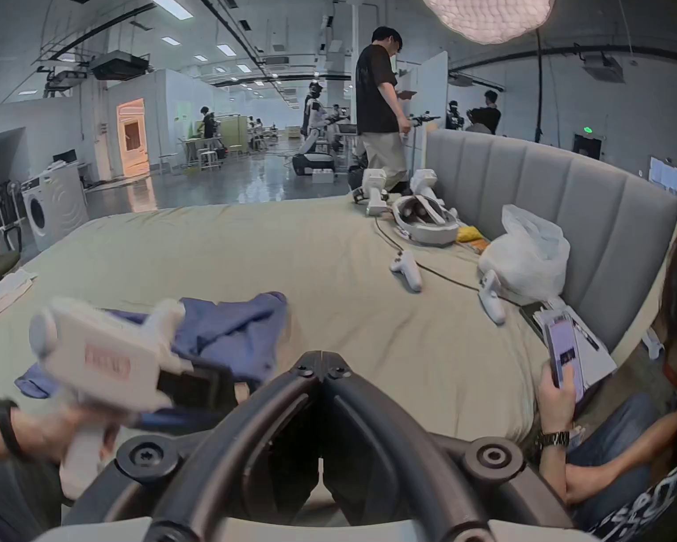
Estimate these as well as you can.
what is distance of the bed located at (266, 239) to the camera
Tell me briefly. The z-distance from the camera to the bed located at (266, 239) is 30.1 inches.
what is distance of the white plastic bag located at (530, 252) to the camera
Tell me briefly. The z-distance from the camera to the white plastic bag located at (530, 252) is 19.6 inches.
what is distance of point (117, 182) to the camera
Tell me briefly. The z-distance from the camera to point (117, 182) is 177.7 inches.
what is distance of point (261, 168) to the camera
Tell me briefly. The z-distance from the camera to point (261, 168) is 185.3 inches.
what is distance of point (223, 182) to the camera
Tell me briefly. The z-distance from the camera to point (223, 182) is 146.7 inches.
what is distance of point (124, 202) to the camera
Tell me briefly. The z-distance from the camera to point (124, 202) is 119.7 inches.
